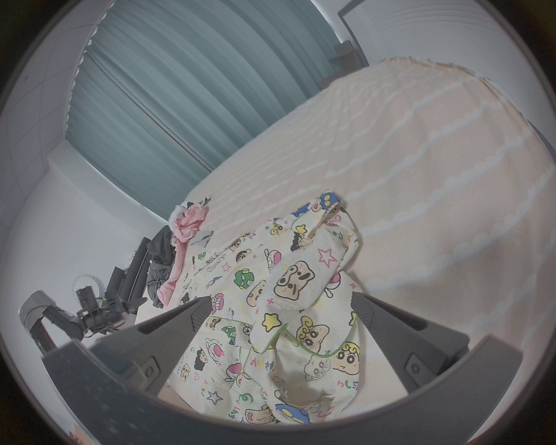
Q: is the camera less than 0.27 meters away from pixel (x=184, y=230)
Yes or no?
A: No
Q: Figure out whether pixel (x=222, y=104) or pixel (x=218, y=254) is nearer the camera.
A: Pixel (x=218, y=254) is nearer the lens.
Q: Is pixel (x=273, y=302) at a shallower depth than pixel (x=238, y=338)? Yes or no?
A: Yes
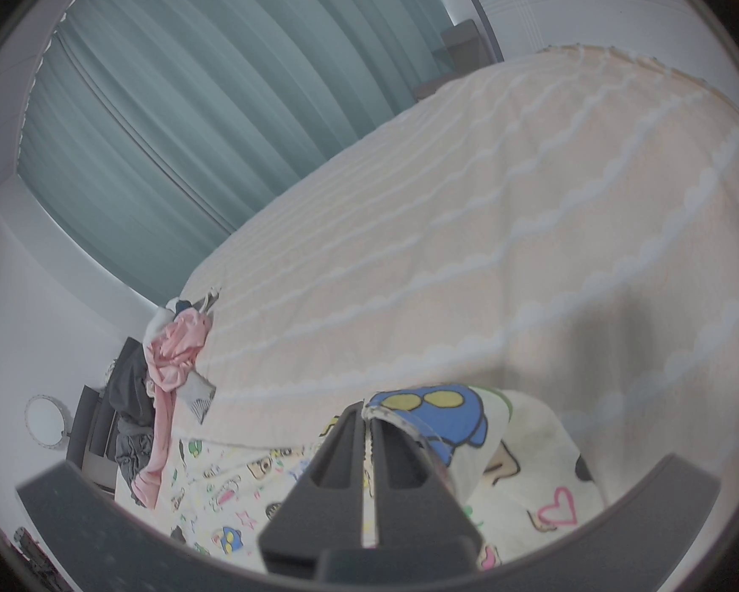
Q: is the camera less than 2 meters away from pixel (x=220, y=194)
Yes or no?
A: Yes
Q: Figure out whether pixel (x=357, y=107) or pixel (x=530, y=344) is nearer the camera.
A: Pixel (x=530, y=344) is nearer the lens.
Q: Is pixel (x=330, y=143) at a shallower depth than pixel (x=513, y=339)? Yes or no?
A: No
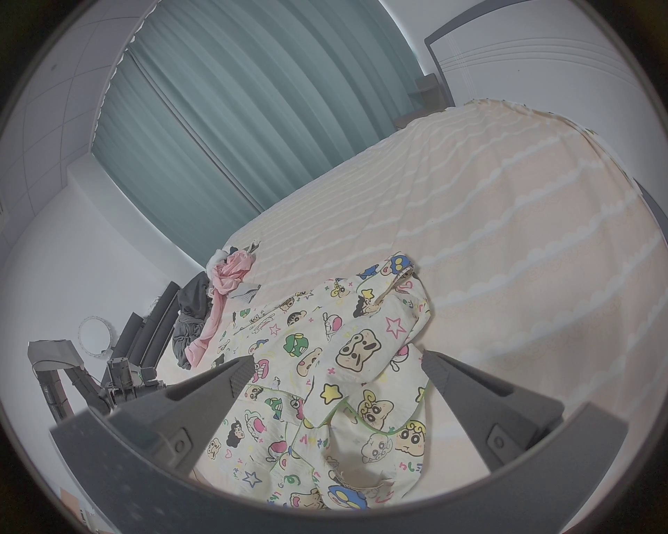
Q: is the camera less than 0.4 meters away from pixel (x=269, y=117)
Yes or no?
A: No
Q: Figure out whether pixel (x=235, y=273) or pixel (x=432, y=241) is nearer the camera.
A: Pixel (x=432, y=241) is nearer the lens.
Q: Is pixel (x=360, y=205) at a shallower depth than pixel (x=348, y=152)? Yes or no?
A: Yes
